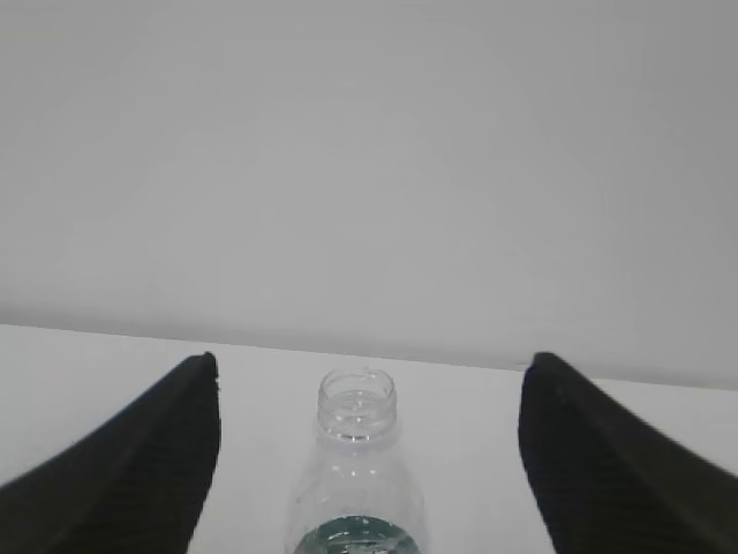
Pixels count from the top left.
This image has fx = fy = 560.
What is the depth value of the spot at x=695, y=149 (m)? -> 0.441 m
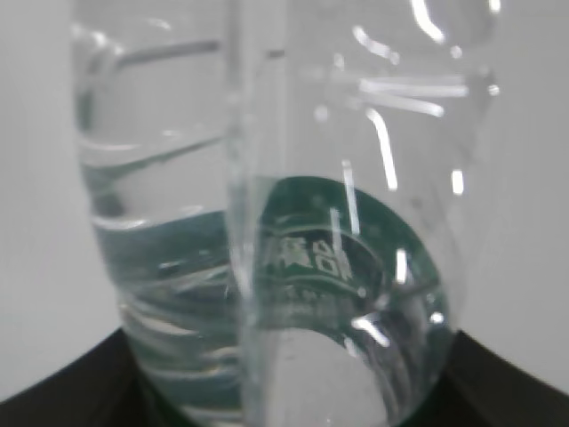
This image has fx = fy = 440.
What is the depth value of the spot at x=54, y=189 (m)? -> 0.266 m
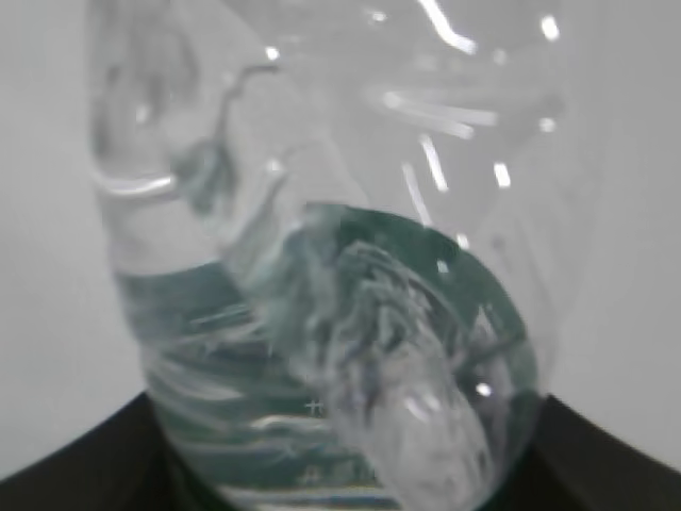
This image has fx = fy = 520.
What is the depth value of the spot at x=23, y=197 (m)? -> 0.283 m
